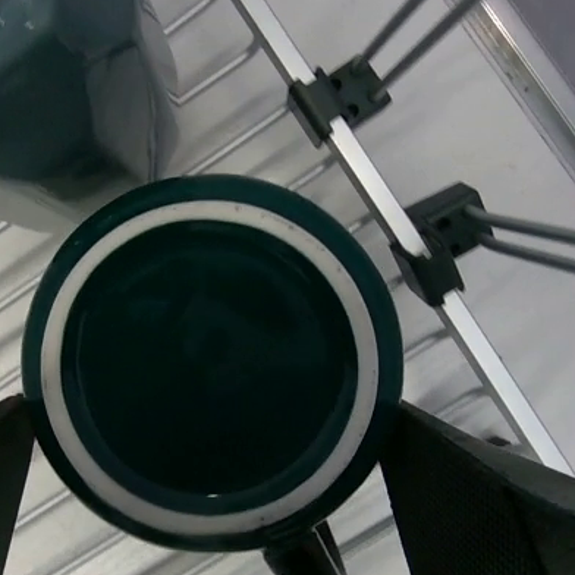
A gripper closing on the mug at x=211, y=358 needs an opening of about 80 mm.
